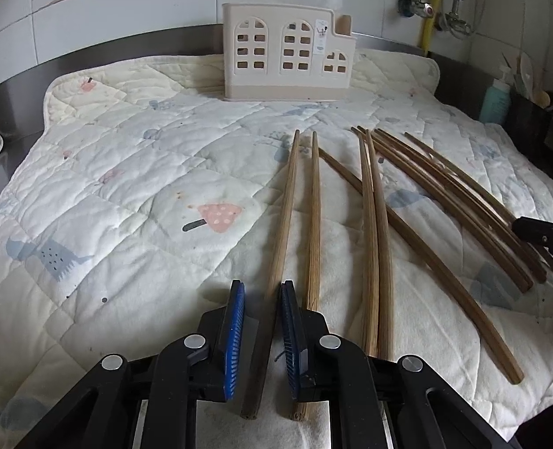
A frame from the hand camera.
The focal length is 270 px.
Does the spot at pixel x=57, y=241 or the spot at pixel x=283, y=167 sit farther from the camera?
the spot at pixel x=283, y=167

Checking: how far is the spot at pixel x=432, y=272 from my camera right now? (Unit: centimetres)
14.0cm

Hey, which is nearer the camera, the spot at pixel x=86, y=401 or the spot at pixel x=233, y=436?
the spot at pixel x=86, y=401

